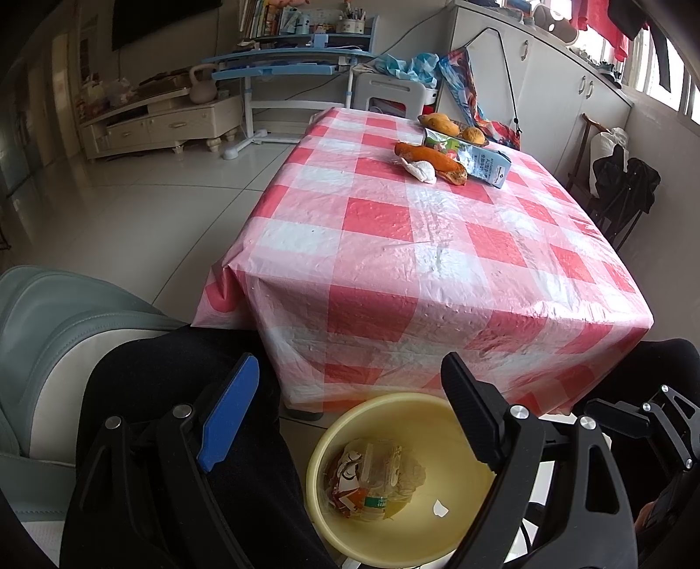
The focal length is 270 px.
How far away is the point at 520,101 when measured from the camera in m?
0.923

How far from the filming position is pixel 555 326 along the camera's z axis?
174 mm

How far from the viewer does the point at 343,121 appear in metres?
0.418

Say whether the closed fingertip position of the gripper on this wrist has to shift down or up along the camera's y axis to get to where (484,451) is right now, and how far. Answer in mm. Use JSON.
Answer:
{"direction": "down", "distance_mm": 17}

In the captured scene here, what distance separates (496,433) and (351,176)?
266mm

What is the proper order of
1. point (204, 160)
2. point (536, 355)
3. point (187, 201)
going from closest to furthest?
point (536, 355)
point (187, 201)
point (204, 160)

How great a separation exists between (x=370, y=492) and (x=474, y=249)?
1.376 ft

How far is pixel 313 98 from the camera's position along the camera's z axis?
128.6 cm

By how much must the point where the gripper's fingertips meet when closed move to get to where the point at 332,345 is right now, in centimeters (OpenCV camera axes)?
(-1.3, 1.6, 9.0)

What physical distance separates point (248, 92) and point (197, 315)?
1.552 metres

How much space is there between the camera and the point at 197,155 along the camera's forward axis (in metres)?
1.300

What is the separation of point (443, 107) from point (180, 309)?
4.619 ft

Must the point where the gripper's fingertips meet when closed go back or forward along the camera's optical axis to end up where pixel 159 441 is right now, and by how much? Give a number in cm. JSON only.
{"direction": "back", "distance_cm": 7.7}

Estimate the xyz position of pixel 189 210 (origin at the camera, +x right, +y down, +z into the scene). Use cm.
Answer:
(-65.1, -30.3, 93.6)

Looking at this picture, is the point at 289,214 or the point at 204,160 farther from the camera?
the point at 204,160

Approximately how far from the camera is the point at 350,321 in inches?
7.46

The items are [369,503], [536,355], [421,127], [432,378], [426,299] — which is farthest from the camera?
[421,127]

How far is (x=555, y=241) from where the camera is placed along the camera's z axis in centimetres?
25.0

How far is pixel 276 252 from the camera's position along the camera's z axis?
0.178m

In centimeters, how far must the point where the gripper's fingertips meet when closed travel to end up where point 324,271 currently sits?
6.1

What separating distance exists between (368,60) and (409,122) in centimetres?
95.3

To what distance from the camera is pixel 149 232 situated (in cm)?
83.3

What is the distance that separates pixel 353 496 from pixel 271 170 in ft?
4.245

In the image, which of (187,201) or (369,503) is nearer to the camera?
(369,503)

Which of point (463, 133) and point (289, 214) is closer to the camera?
point (289, 214)

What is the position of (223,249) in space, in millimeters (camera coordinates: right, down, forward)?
(-406, -114, 806)

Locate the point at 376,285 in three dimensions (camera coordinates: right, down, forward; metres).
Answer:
(0.018, 0.000, 0.171)
